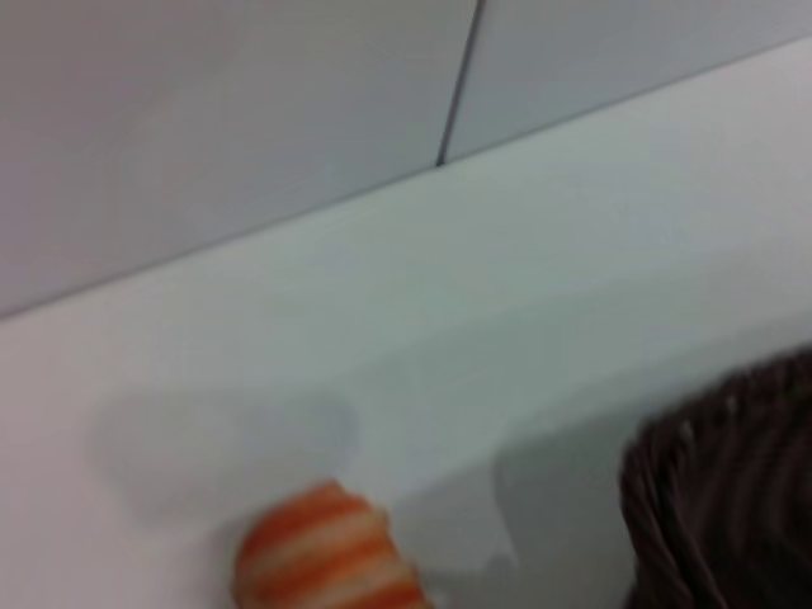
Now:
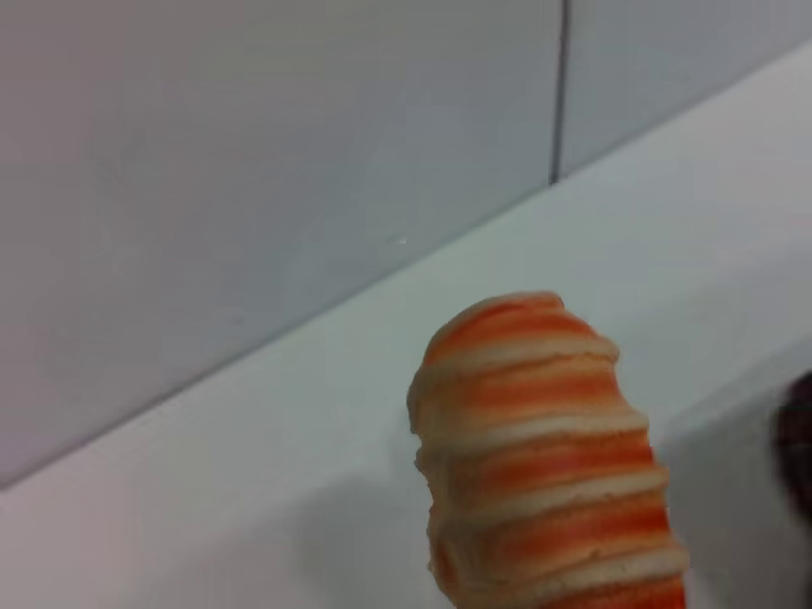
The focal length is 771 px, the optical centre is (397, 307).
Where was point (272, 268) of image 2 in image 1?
[140, 218]
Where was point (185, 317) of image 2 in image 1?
[32, 256]
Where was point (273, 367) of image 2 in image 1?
[123, 322]
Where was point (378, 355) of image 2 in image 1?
[240, 328]
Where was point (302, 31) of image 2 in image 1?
out of view
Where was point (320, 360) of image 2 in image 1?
[177, 323]
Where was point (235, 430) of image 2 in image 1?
[71, 385]
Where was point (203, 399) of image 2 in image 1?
[39, 344]
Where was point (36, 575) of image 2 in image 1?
out of view
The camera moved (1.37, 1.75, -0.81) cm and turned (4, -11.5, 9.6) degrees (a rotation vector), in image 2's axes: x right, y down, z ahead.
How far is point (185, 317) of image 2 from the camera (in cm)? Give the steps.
Same point in image 1: (32, 256)
Lens distortion: small
Without the rotation = (32, 256) rotated by (-4, 11.5, -9.6) degrees = (208, 356)
Disparity in y = 356 - 317 = 39 px
Pixels from centre = 356 - 307 = 49 px
Depth = (focal length × move down - pixels from centre × move ahead) / disparity = (771 × 1.75 - 49 × (-0.81)) / 39 = (1349.25 - (-39.69)) / 39 = 1388.94 / 39 = 35.6 cm
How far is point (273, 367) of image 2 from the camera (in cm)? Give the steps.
Same point in image 1: (123, 322)
Lens distortion: small
Without the rotation = (123, 322) rotated by (-4, 11.5, -9.6) degrees = (296, 405)
Disparity in y = 405 - 367 = 38 px
Pixels from centre = 405 - 307 = 98 px
Depth = (focal length × move down - pixels from centre × move ahead) / disparity = (771 × 1.75 - 98 × (-0.81)) / 38 = (1349.25 - (-79.38)) / 38 = 1428.63 / 38 = 37.6 cm
